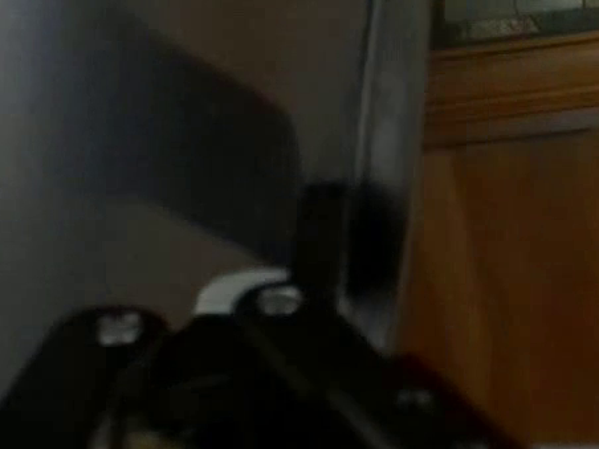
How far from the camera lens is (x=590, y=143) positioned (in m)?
0.96

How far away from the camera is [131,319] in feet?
0.39

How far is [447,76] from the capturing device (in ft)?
3.23

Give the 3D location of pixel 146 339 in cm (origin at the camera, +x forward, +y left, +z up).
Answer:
(11.5, 1.7, -1.3)

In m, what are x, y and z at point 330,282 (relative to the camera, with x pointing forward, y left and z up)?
(0.133, -0.004, -0.008)

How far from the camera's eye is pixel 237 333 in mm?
120

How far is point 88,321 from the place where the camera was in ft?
0.38

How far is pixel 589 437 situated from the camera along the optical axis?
37.72 inches

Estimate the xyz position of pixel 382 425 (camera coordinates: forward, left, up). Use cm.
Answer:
(9.2, -0.8, -1.9)

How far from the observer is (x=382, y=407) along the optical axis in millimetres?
95

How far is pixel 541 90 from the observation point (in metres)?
0.97

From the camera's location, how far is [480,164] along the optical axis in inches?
38.63
